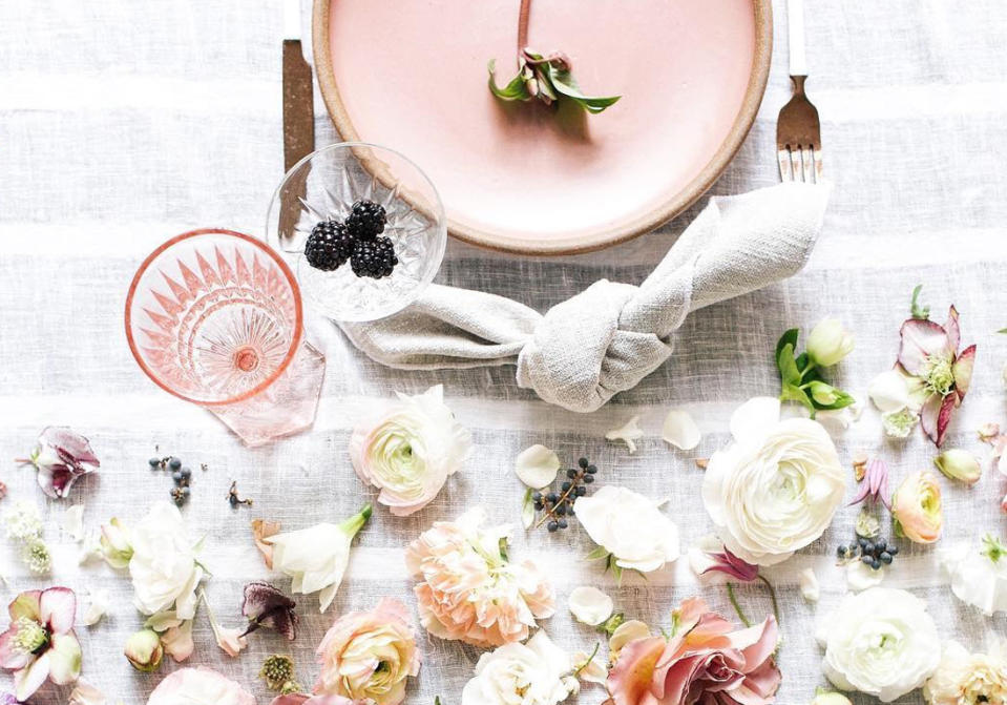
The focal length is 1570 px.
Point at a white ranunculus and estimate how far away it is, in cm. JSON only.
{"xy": [772, 483], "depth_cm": 90.8}
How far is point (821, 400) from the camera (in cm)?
92.9
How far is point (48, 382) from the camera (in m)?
0.936
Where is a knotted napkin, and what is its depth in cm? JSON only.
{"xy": [609, 310], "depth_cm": 90.3}
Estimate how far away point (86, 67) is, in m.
0.949
